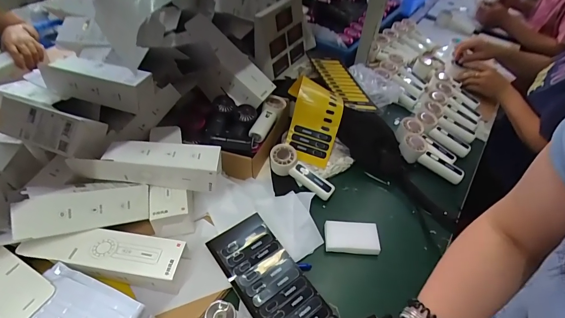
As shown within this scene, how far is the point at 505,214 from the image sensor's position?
342 millimetres

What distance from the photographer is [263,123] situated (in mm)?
747

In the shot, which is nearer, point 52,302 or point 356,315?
point 52,302

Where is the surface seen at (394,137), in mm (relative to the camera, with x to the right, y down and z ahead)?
(272, -52, 796)

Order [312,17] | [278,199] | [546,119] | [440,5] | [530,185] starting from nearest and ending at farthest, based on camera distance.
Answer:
[530,185] → [278,199] → [546,119] → [312,17] → [440,5]

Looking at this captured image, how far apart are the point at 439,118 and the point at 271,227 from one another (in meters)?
0.565

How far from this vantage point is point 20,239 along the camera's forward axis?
1.488 ft

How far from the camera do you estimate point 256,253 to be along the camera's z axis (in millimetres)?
577

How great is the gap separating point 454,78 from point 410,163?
0.420 metres

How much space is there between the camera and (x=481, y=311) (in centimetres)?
33.6

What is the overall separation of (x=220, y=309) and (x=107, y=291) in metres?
0.158

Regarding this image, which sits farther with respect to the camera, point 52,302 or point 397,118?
point 397,118

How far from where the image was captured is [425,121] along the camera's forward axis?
33.47 inches

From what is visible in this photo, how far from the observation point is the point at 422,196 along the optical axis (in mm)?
729

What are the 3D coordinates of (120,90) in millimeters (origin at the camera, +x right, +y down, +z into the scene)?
(-290, -123, 583)

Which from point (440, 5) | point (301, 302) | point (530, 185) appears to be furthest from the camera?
point (440, 5)

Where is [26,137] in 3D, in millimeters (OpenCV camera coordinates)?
(-422, -36, 537)

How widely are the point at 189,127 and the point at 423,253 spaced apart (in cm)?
57.5

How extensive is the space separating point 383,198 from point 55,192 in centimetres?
61.6

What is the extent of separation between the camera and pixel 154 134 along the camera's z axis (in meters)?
0.700

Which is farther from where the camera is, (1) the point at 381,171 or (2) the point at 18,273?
(1) the point at 381,171

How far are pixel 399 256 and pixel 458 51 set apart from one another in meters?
0.768

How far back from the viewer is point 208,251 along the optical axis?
22.18 inches
